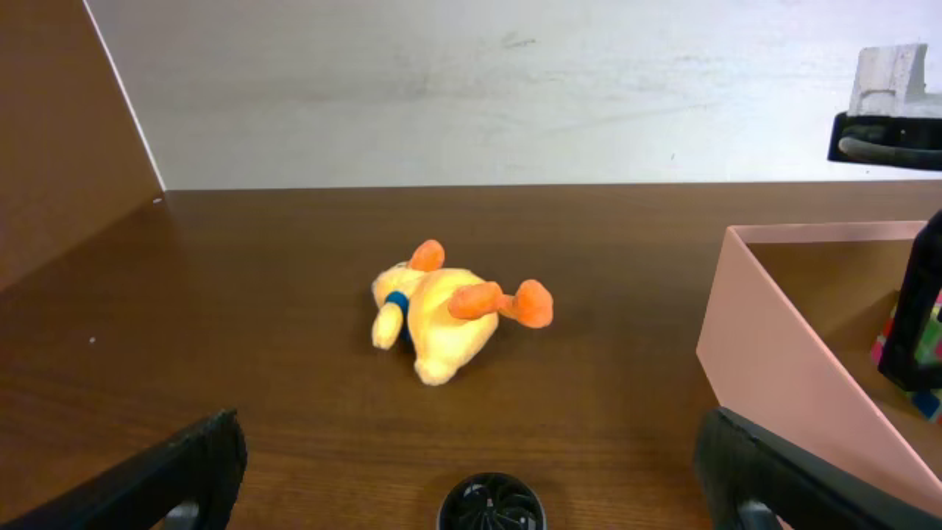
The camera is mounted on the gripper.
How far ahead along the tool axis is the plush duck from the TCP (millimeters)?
204 millimeters ahead.
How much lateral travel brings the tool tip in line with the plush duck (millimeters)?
Around 22 millimeters to the left.
